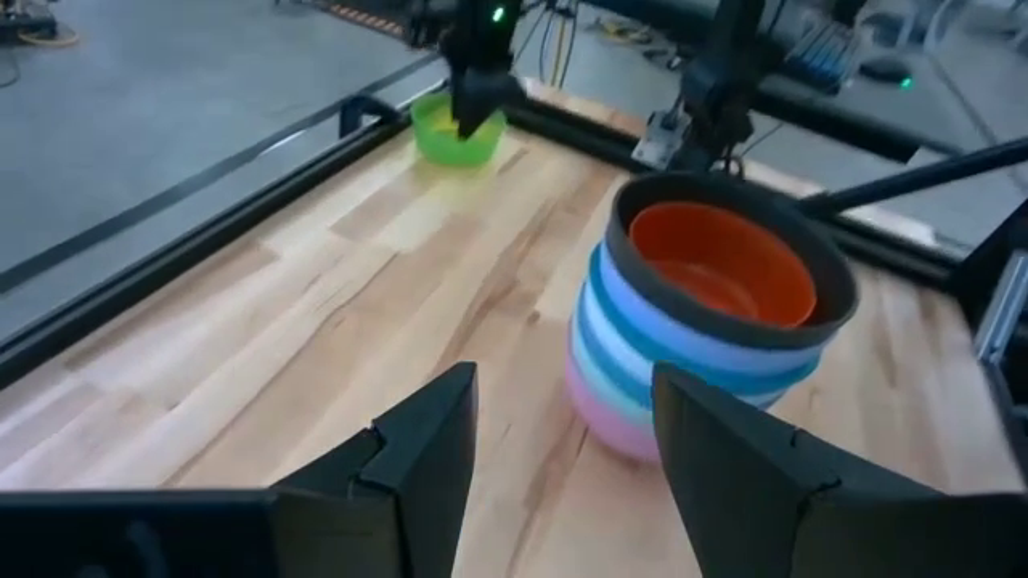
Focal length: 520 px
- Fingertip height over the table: 25cm
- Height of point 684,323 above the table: 16cm
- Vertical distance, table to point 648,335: 14cm
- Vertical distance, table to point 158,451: 0cm
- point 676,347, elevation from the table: 14cm
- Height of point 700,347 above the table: 15cm
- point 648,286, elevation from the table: 17cm
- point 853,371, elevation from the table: 0cm
